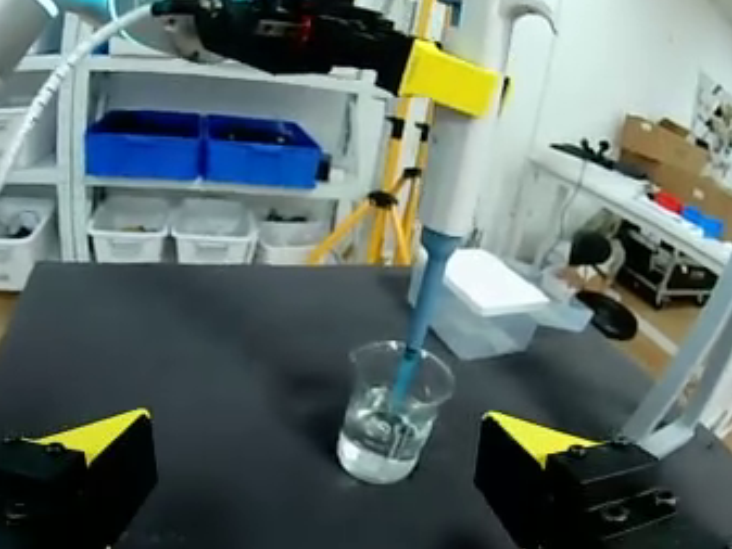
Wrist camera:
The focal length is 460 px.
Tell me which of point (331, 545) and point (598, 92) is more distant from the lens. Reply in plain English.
That would be point (598, 92).

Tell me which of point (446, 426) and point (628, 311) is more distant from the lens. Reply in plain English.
That would be point (628, 311).

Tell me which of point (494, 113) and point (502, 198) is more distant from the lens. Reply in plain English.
That would be point (502, 198).

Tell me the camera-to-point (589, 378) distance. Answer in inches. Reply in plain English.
I'd say 18.0 inches.

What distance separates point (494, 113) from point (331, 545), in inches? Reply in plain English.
The distance is about 10.0 inches.

